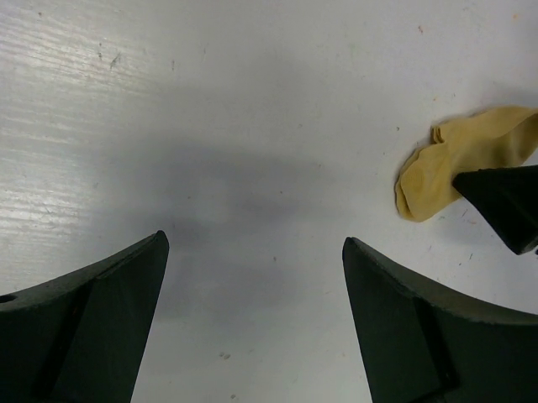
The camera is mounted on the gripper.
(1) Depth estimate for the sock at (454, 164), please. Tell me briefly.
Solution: Around 27.6 centimeters.
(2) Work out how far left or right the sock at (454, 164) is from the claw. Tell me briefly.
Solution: Probably 16.2 centimeters right.
